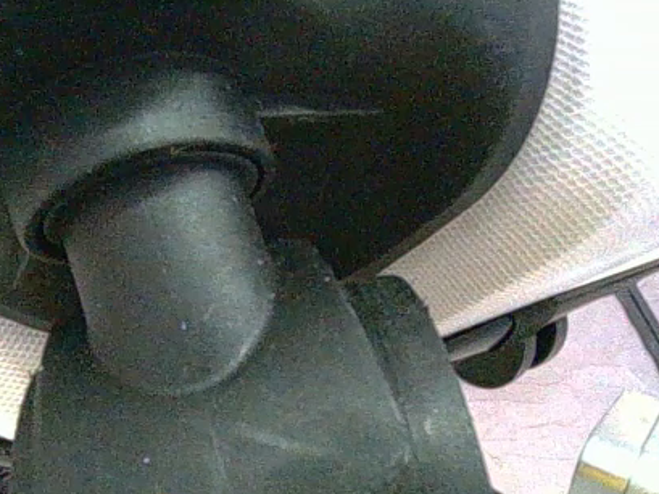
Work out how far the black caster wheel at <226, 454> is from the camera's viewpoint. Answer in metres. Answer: I'd say 0.047 m.
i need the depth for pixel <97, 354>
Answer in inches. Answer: Approximately 2.0 in.
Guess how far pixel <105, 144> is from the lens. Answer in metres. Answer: Roughly 0.047 m.
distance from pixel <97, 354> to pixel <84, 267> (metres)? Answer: Approximately 0.007 m.
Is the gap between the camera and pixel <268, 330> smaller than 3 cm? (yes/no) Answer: no
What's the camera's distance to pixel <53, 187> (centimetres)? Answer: Close to 4.8 cm.
